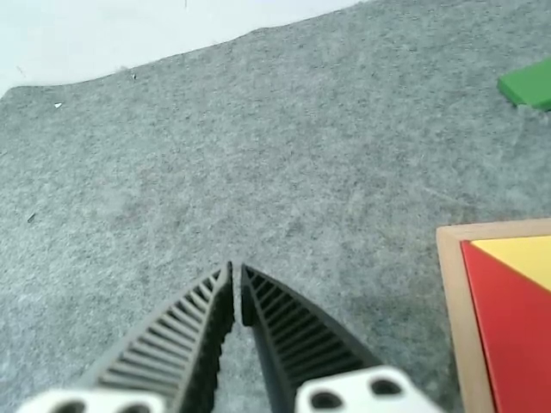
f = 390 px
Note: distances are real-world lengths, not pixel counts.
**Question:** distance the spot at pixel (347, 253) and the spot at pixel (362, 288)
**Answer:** 21 millimetres

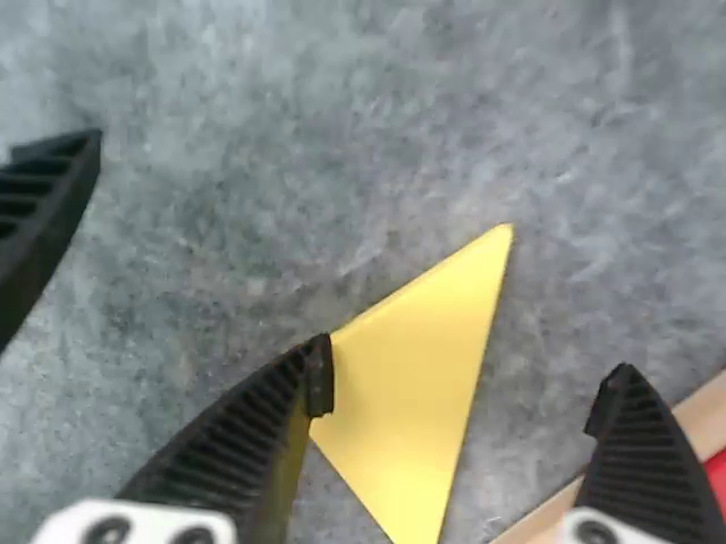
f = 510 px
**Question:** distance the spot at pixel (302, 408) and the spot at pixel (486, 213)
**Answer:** 63 millimetres

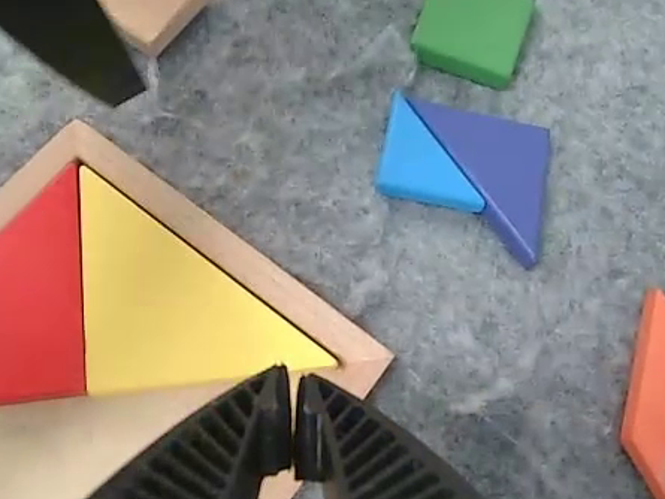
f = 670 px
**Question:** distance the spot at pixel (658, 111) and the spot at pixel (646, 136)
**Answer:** 12 millimetres

